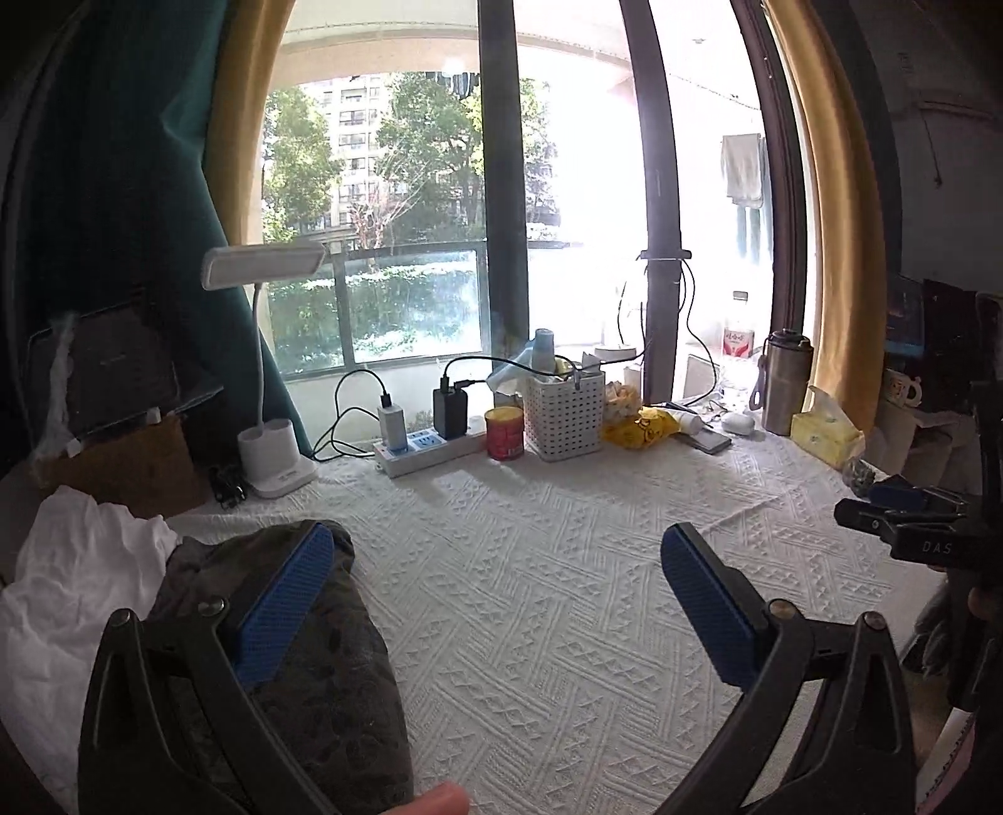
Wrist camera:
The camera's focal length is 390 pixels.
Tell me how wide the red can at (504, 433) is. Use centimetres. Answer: 5.3
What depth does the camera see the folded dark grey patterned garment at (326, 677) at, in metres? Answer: 0.197
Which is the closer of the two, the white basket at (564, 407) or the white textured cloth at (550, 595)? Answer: white textured cloth
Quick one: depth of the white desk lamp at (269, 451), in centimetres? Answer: 47.2
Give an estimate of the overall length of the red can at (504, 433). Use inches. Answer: 3.0
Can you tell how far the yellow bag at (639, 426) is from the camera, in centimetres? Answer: 53.6
